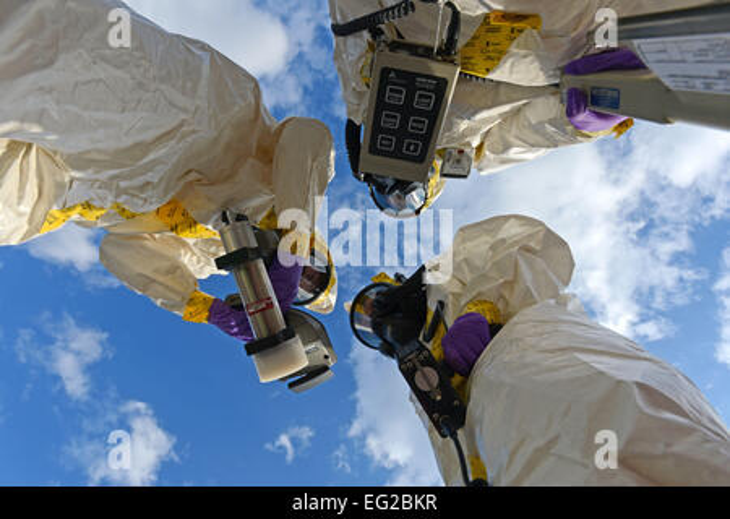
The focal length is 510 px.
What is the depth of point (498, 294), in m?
0.985
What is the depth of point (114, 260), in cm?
118.9
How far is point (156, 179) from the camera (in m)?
1.012
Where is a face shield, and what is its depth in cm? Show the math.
Position in the image: (390, 315)
Endpoints: (357, 339), (424, 286)
Size in the image = √((424 − 357)² + (339 − 286)²) = 85 px
Physical size ≈ 19.9 cm
Depth = focal length × physical size ÷ size in the image = 510 × 19.9 ÷ 85 = 119.4 cm
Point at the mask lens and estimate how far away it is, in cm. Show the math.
Position in the image: (367, 315)
Endpoints: (364, 343), (370, 286)
Size in the image = √((370 − 364)² + (343 − 286)²) = 57 px
Physical size ≈ 14.0 cm
Depth = focal length × physical size ÷ size in the image = 510 × 14.0 ÷ 57 = 125.3 cm
